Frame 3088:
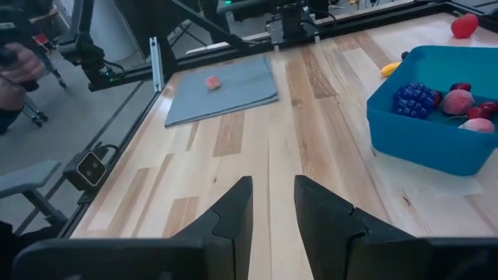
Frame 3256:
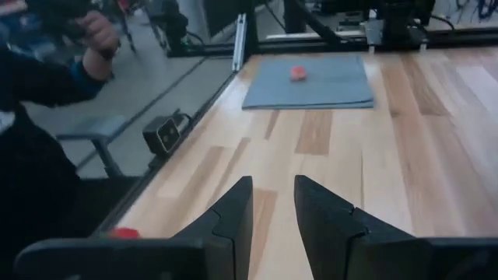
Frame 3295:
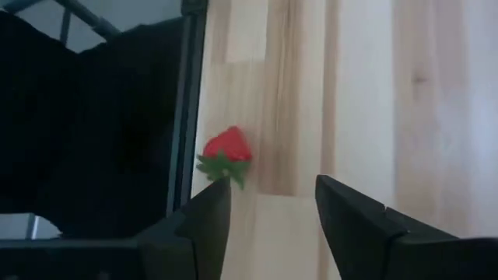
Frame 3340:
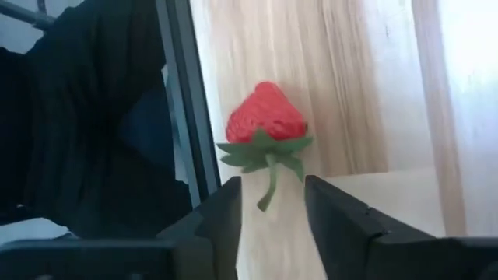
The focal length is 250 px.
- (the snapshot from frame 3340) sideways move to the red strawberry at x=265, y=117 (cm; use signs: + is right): -0.5
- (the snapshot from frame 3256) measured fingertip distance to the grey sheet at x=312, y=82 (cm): 44.6
